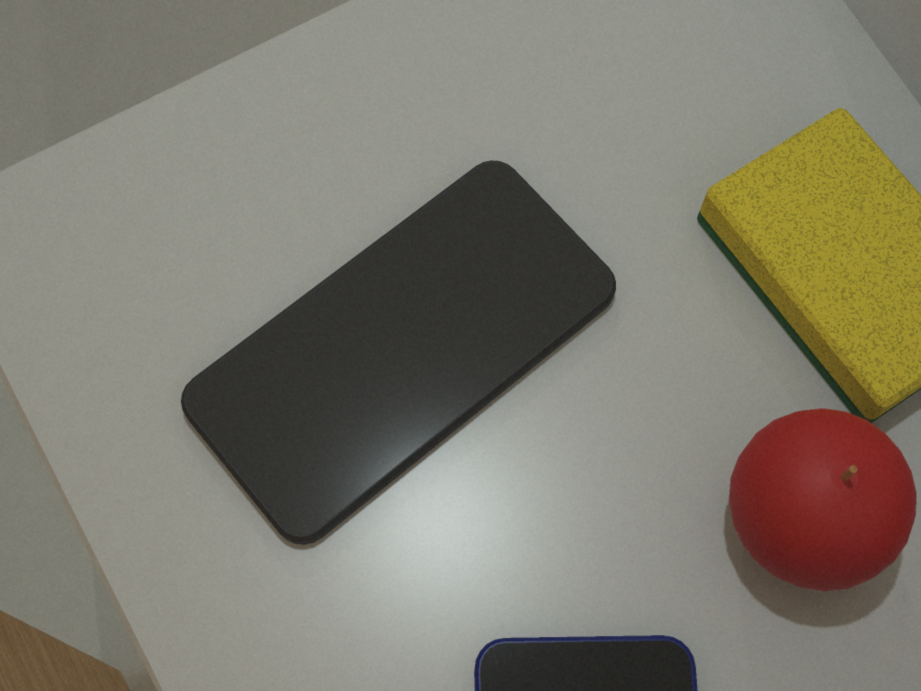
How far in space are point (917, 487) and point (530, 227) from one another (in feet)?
0.567

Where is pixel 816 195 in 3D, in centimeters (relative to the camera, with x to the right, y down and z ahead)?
(13.4, -5.6, 49.3)

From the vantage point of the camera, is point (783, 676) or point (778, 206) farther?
point (778, 206)

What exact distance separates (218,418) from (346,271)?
74 mm

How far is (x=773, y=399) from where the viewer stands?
0.491 metres

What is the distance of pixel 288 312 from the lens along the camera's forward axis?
493 millimetres

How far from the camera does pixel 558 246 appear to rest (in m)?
0.503

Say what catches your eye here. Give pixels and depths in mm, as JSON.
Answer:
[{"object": "sponge", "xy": [831, 256], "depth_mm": 484}]

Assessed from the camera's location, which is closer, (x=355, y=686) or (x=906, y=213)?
(x=355, y=686)

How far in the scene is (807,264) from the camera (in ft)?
1.585

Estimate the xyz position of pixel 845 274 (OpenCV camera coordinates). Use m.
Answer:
(0.142, -0.026, 0.482)

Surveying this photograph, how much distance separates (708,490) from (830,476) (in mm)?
64

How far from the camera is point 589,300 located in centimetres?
49.5

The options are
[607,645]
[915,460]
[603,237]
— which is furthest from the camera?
[603,237]

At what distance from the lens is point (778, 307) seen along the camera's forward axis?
49.4cm

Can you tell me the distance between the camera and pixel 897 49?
0.533 metres

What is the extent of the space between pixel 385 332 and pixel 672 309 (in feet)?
0.362

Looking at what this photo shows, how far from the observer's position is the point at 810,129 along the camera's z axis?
503 millimetres
